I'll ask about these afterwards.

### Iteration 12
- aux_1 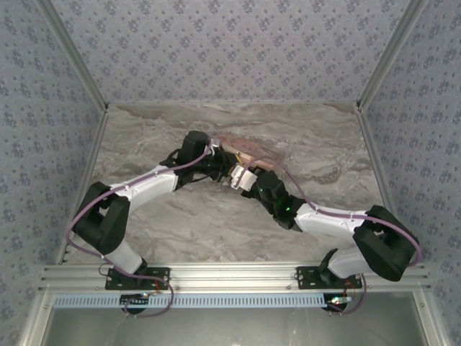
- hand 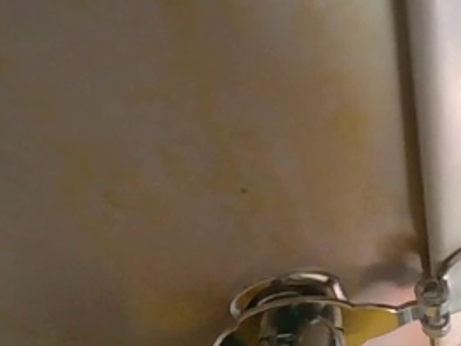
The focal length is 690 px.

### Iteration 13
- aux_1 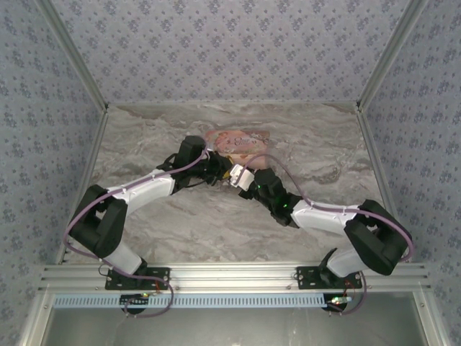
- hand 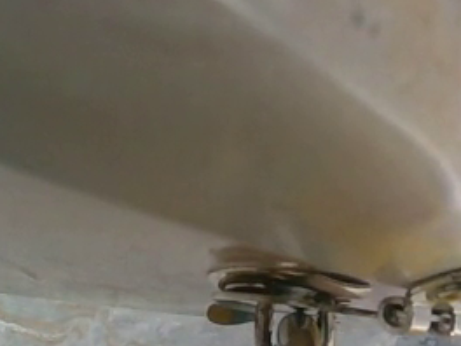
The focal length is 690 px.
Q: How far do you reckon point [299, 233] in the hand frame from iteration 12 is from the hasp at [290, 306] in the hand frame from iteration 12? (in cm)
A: 1.1 centimetres.
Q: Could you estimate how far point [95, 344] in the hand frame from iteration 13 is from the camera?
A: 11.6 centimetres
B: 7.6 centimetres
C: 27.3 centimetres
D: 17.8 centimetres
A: C
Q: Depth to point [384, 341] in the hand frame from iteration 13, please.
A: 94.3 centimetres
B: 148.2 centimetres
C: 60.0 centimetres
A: C
